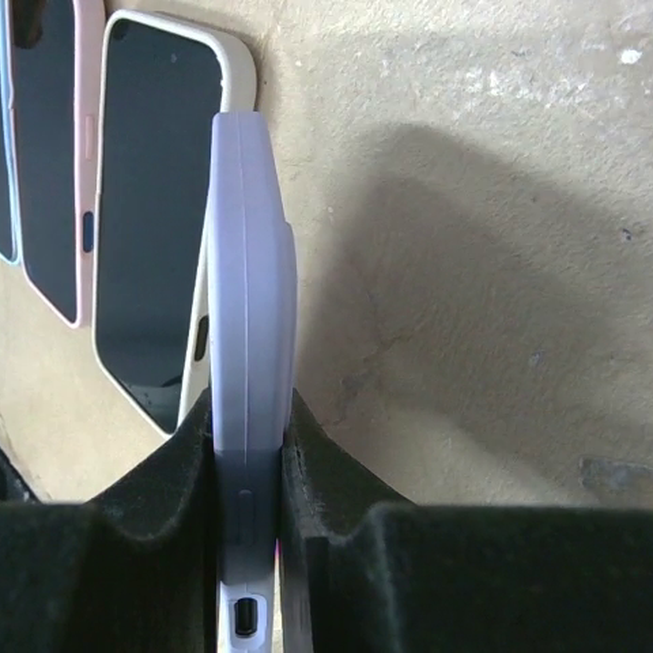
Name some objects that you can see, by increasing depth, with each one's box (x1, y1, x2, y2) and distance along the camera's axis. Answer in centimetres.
white smartphone: [207, 113, 298, 652]; 8.4 cm
white smartphone: [93, 10, 257, 435]; 18.8 cm

